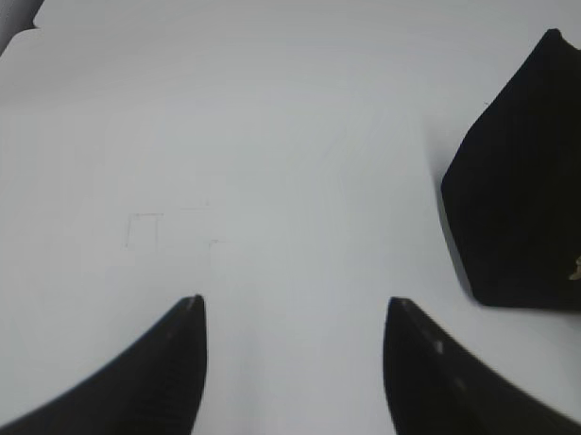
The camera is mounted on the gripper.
Operator: Let me know the depth of the spot at pixel (78, 192). Report lengths in inches.
Robot: 19.1 in
Operator: what is distance between the spot at pixel (532, 169) and the spot at pixel (209, 282)
Report lengths in inches.
Robot: 11.0 in
Operator: Please report the distance between the lens and the spot at pixel (355, 138). Report lengths in inches.
Robot: 22.2 in
Operator: How long would a straight line from the spot at pixel (440, 192) to the spot at pixel (256, 85) be in inches?
Robot: 11.2 in
